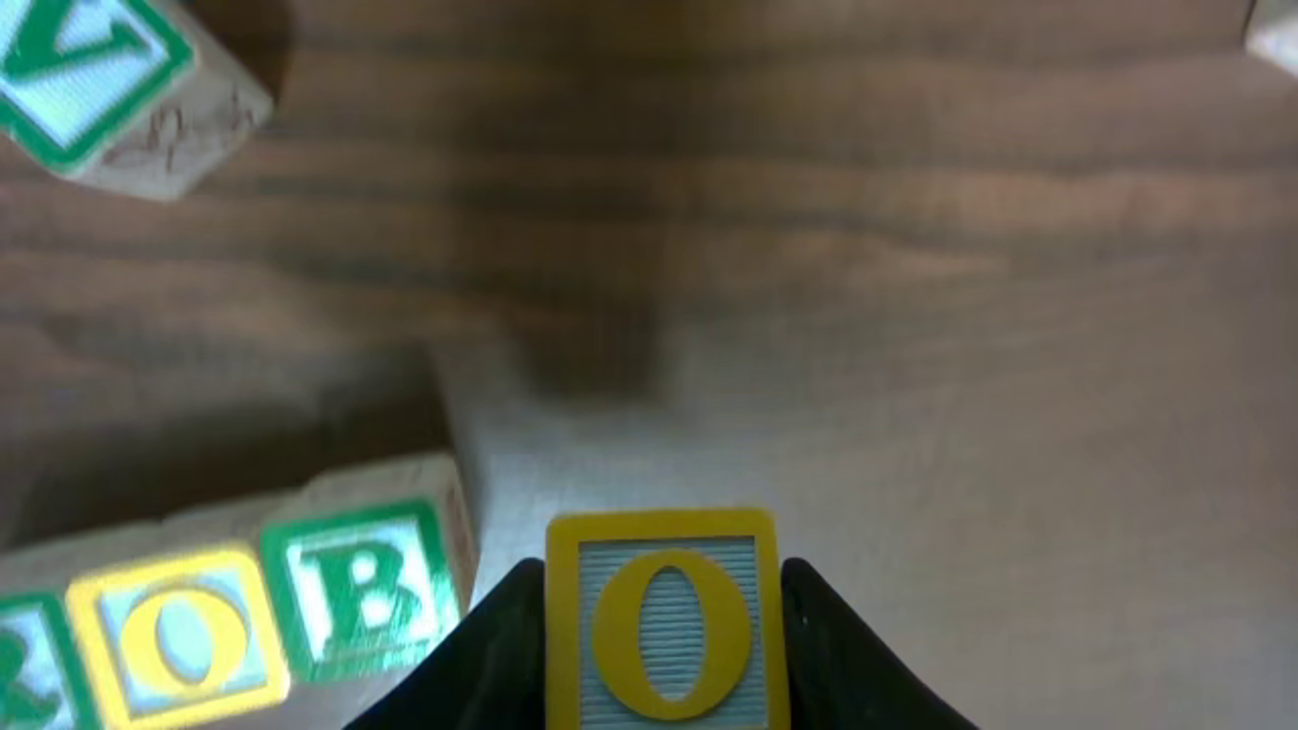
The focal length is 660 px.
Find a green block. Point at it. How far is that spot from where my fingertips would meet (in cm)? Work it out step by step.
Where the fingertips would meet: pixel (647, 599), depth ≈ 9.5 cm
Green block: pixel (357, 570), depth ≈ 11.5 cm
Forward = object depth − fingertip depth = 11.5 − 9.5 = 2.0 cm
Right of the fingertips ≈ -5.1 cm
Down from the fingertips ≈ 0.2 cm
Straight-line distance = √(forward² + right² + down²) = √(2.0² + (-5.1)² + 0.2²) = 5.5 cm
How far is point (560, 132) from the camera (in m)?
0.141
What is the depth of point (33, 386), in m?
0.130
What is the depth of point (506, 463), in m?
0.147
